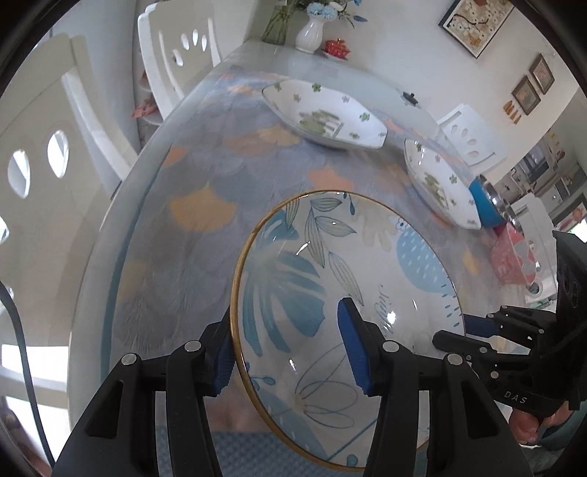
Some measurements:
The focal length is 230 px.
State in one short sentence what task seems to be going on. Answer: A plate seems to be being picked up from or placed on the table with a gripper.
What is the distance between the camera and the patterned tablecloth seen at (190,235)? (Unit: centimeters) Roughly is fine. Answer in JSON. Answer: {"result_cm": 17}
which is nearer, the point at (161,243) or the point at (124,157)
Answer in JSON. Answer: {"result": "point at (161,243)"}
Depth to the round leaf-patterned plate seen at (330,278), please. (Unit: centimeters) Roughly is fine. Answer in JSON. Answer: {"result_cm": 16}
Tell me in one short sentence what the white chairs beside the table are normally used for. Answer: They are normally used for sitting on.
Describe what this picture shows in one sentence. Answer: A fisheye view shows black gripper jaws near a large leaf-patterned plate on a cloth-covered table, with more plates, white chairs and a vase of flowers farther back.
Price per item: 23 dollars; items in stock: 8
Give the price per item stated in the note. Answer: The price per item is 23 dollars.
